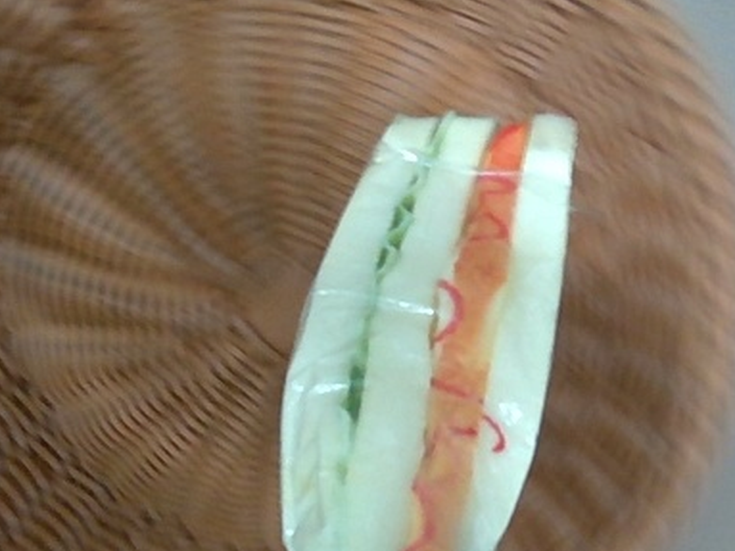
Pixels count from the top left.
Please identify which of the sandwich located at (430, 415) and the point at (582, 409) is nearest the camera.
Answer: The sandwich located at (430, 415) sits closer.
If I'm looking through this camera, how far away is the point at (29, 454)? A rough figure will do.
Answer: 28 cm or so.
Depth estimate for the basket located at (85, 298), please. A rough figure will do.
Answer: I'd say 28 cm.
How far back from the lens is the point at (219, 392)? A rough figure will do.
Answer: About 28 cm.
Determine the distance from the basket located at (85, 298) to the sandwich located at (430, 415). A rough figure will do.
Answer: Roughly 19 cm in a straight line.
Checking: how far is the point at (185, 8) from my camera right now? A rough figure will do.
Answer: I'd estimate 25 cm.
